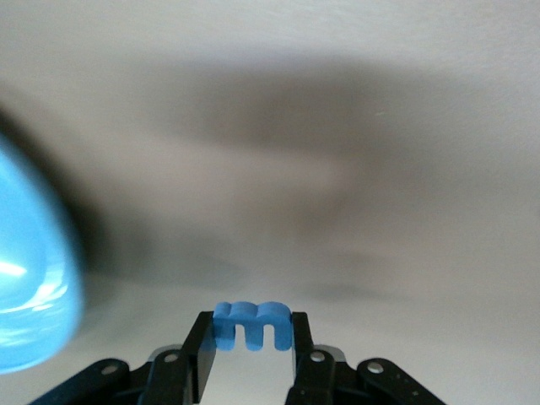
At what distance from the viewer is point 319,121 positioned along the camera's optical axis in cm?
14.3

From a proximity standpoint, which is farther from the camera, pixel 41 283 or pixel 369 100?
pixel 41 283

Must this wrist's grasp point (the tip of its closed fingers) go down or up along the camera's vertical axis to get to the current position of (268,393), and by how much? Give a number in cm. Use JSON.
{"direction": "down", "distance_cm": 7.4}

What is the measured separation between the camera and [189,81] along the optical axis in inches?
5.53

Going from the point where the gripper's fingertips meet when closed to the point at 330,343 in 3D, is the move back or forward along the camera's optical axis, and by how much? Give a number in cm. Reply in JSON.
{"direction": "forward", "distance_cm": 4.1}

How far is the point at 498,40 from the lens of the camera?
0.12 metres

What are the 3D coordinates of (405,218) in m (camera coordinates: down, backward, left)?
(0.006, -0.160, -0.065)

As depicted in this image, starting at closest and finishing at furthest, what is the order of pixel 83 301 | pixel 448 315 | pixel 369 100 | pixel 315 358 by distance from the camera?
pixel 315 358, pixel 369 100, pixel 448 315, pixel 83 301

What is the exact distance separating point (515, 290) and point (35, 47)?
261 mm

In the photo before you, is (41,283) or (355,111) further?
(41,283)

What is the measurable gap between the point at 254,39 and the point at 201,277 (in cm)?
12.9

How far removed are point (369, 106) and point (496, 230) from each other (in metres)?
0.09

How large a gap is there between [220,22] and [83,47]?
61 mm

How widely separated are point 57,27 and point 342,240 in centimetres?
16.0

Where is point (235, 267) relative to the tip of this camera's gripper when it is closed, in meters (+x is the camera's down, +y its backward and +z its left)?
(-0.027, -0.021, 0.010)

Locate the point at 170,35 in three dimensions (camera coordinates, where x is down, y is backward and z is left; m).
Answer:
(-0.070, -0.133, 0.042)

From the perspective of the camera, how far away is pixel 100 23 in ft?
0.44

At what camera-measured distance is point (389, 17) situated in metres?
0.12

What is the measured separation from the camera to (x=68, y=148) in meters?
0.16

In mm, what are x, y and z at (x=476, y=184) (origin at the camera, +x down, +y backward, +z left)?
(-10, -148, -93)

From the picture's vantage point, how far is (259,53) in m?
0.13

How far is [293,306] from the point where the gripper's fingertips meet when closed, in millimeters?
38

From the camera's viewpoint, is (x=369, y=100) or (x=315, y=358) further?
(x=369, y=100)

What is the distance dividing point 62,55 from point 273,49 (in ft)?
0.30

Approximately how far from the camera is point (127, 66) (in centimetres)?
14.0

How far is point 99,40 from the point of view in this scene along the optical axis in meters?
0.14

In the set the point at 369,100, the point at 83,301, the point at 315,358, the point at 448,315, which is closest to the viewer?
the point at 315,358
